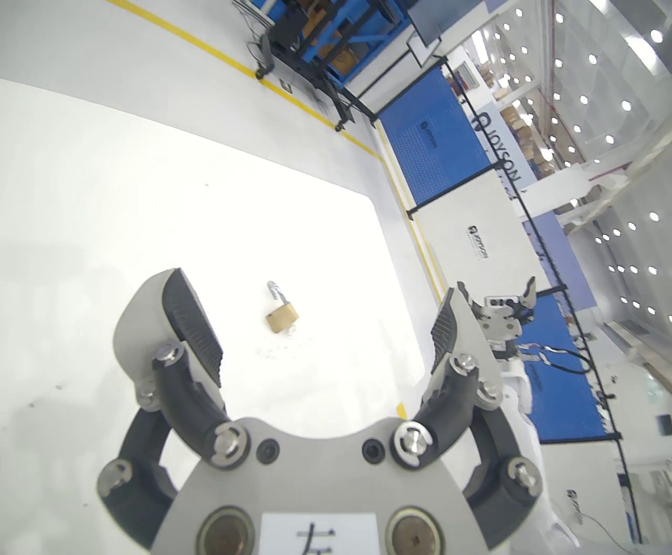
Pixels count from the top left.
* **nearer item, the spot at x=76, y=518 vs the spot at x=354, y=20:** spot at x=76, y=518
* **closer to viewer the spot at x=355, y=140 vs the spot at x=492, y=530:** spot at x=492, y=530
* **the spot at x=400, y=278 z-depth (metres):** 2.5
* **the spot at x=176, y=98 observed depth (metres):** 1.2
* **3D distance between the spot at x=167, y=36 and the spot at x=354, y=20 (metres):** 1.7
